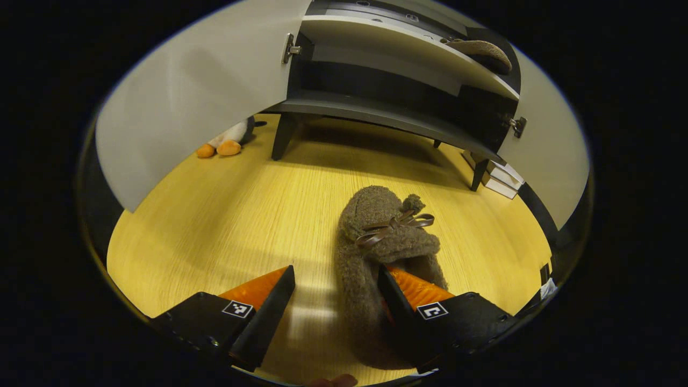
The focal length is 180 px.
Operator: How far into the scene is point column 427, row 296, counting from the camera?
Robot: 0.083 m
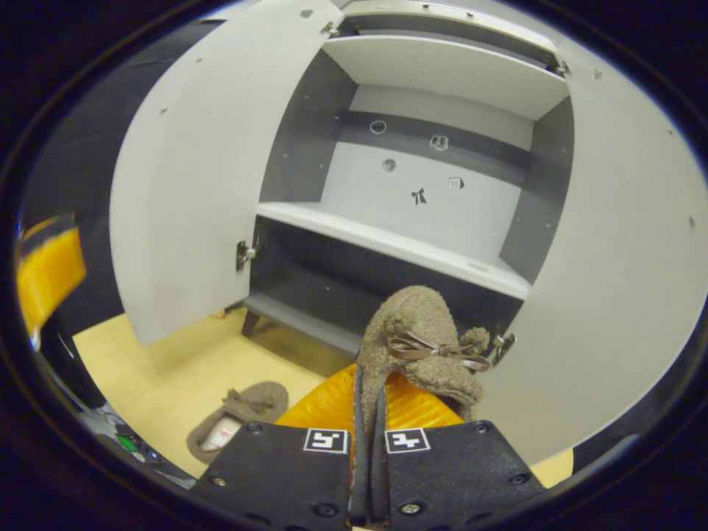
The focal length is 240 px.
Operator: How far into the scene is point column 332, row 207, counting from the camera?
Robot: 0.616 m
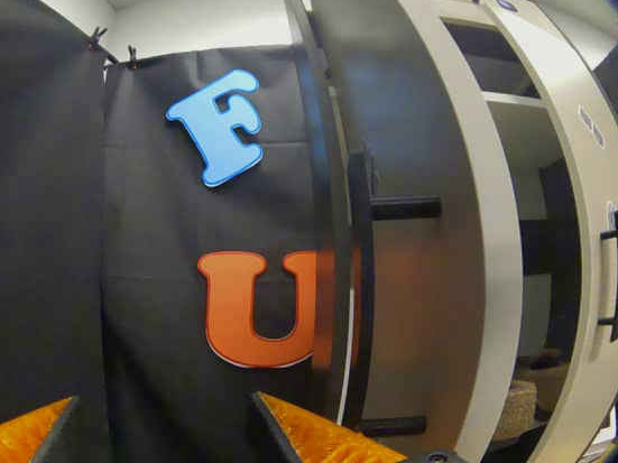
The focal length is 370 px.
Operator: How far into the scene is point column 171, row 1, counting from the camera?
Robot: 1.575 m
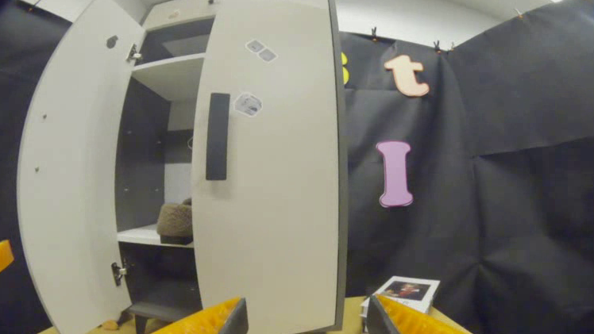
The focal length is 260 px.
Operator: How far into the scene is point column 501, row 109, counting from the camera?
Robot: 0.790 m
